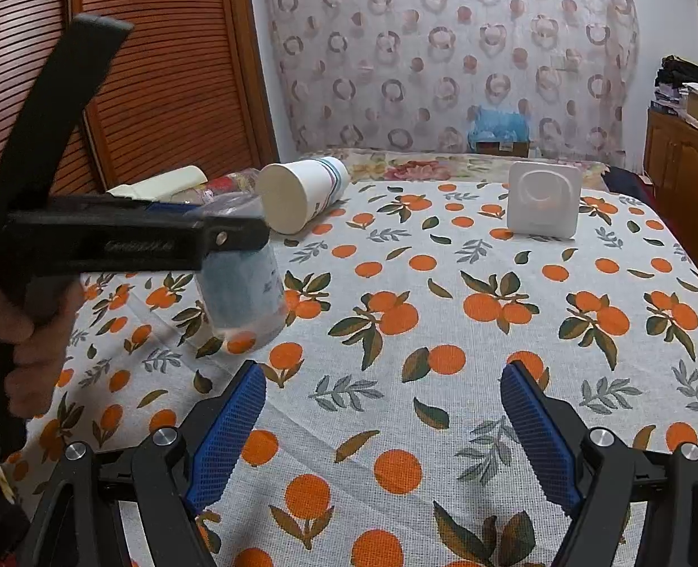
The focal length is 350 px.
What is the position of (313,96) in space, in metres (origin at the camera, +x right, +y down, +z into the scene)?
(-0.267, -1.254, 2.097)

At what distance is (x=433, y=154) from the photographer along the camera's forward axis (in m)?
1.395

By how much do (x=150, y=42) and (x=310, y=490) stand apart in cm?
123.9

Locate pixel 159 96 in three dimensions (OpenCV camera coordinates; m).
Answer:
(-0.632, -0.591, 0.879)

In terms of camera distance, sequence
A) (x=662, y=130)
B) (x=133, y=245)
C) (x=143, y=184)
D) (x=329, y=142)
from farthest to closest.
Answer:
(x=329, y=142), (x=662, y=130), (x=143, y=184), (x=133, y=245)

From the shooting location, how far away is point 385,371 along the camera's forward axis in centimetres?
18.3

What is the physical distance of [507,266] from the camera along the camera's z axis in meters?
0.238

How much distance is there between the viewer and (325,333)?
0.217m

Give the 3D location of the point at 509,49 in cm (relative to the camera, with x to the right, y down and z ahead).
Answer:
(88.7, -135.0, 150.4)

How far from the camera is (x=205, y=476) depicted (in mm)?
70

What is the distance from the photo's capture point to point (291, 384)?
0.187 meters

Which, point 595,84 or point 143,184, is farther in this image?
point 595,84

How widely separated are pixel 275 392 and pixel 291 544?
0.284ft

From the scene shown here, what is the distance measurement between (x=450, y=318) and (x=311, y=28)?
7.659 ft

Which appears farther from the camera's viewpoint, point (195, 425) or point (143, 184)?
point (143, 184)

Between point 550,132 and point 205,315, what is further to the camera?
point 550,132

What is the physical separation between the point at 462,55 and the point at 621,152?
1.139m

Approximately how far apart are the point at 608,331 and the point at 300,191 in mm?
270

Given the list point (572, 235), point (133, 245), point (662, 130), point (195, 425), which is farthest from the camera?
point (662, 130)

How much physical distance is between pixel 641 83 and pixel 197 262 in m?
2.393

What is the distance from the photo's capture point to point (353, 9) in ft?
5.421

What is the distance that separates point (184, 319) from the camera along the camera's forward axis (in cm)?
25.4

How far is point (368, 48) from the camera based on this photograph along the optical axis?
70.39 inches
